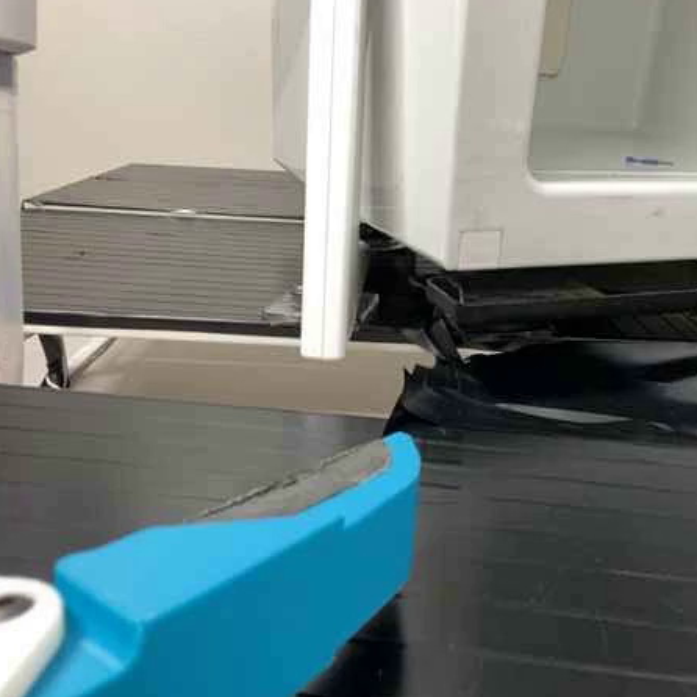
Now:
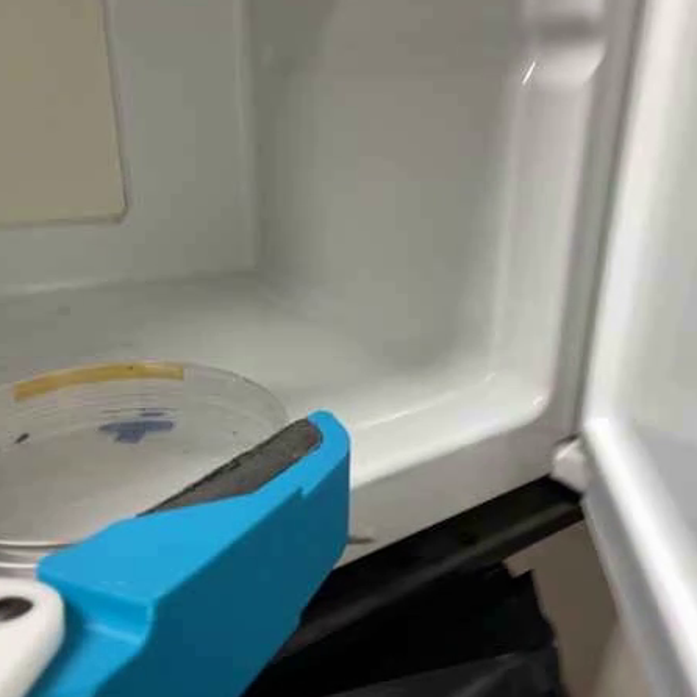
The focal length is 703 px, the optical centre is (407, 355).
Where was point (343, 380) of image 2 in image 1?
out of view
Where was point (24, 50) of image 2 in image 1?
out of view
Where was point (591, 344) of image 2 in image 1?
out of view
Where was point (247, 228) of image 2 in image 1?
[633, 88]
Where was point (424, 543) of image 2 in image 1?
out of view
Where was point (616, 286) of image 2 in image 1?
out of view
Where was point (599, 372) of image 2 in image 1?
out of view
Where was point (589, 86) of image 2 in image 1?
out of view
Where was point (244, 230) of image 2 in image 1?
[631, 89]
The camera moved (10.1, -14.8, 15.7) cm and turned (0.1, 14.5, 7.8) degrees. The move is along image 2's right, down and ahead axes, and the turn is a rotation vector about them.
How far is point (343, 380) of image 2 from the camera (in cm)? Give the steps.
Match in image 1: out of view, so can't triangulate
Estimated depth ≈ 32.3 cm
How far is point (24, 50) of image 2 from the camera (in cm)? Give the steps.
Match in image 1: out of view, so can't triangulate
Estimated depth ≈ 34.3 cm
